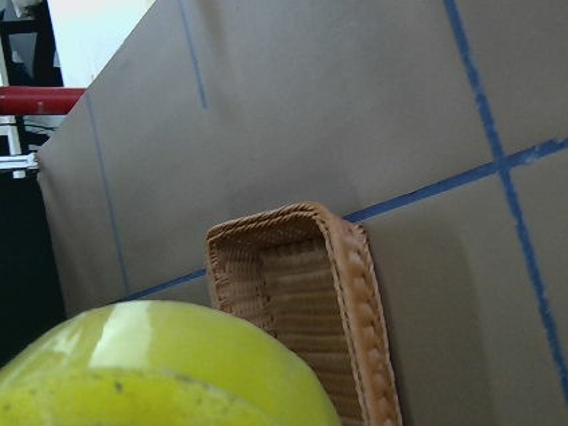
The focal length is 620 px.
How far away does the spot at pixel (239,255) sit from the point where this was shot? The spot at pixel (239,255) appears at a camera distance of 74.5 cm.
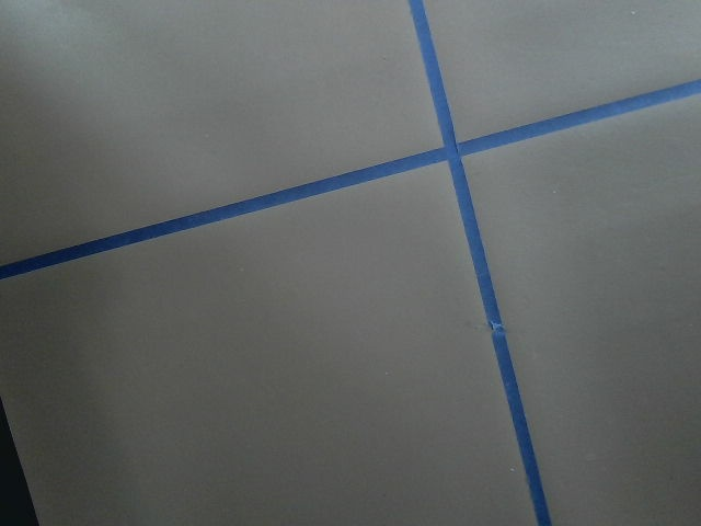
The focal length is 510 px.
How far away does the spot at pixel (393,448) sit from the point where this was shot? The spot at pixel (393,448) appears at a camera distance of 38.8 cm.
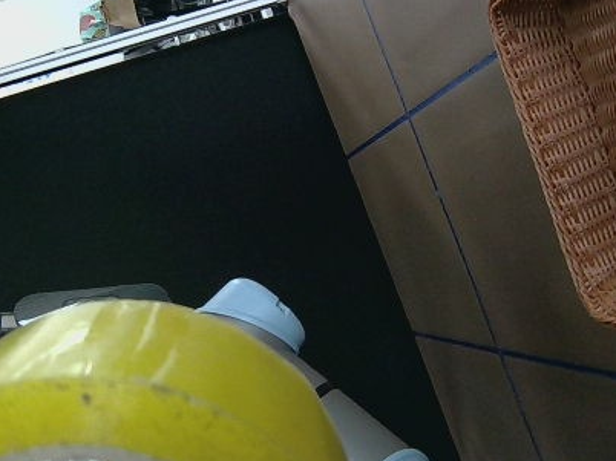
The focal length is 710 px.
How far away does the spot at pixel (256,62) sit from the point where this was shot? The spot at pixel (256,62) appears at a camera distance of 149.8 cm.
